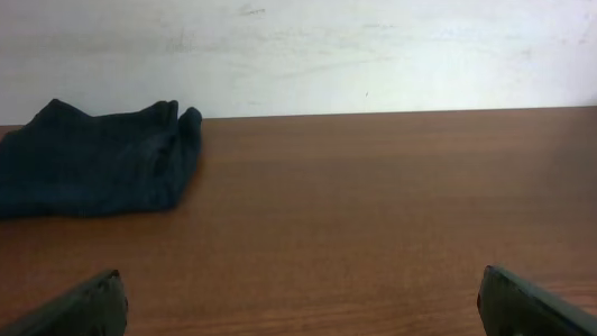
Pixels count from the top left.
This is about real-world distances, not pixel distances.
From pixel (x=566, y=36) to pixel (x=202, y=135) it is 0.619 m.
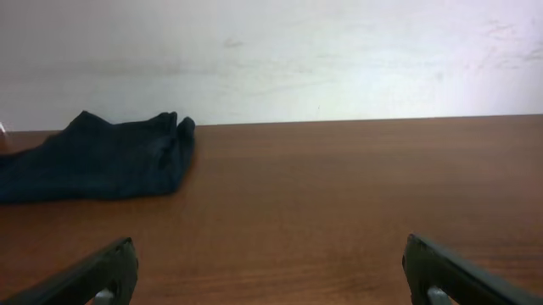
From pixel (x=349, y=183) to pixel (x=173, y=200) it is 0.262 m.
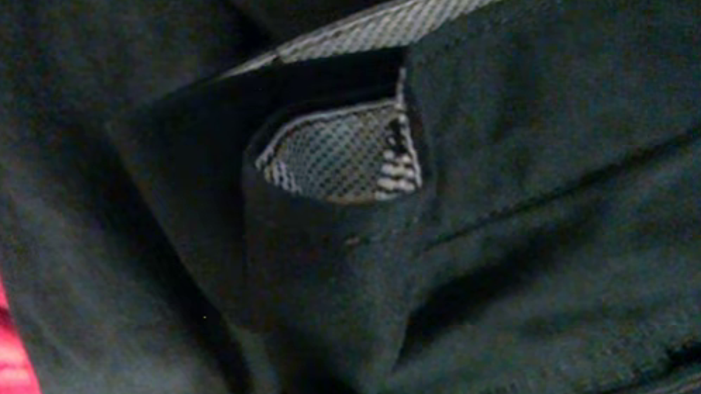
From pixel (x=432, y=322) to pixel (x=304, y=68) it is 0.070 m.
